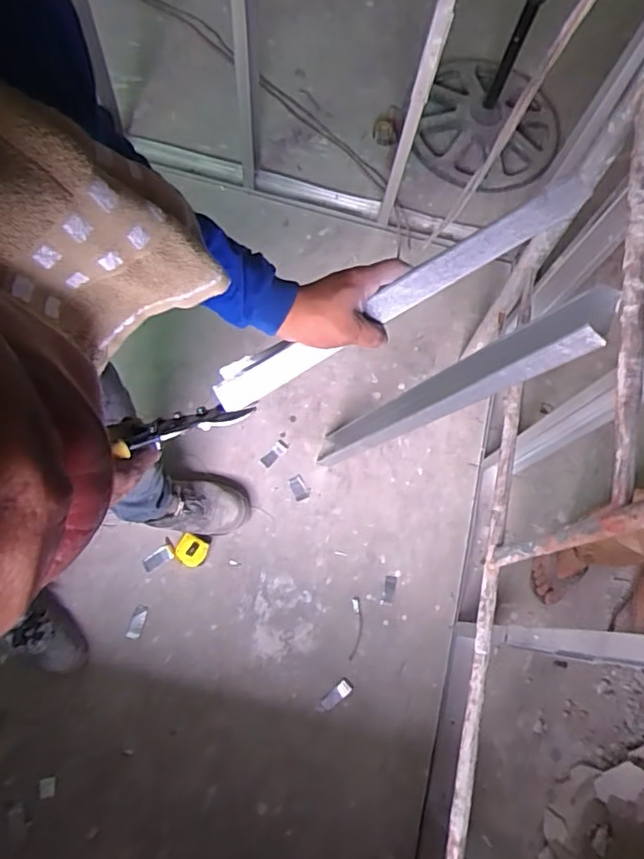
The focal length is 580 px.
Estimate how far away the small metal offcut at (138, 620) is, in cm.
143.6
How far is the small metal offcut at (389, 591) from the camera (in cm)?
139.7
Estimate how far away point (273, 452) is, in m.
1.478
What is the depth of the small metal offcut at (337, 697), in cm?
135.8
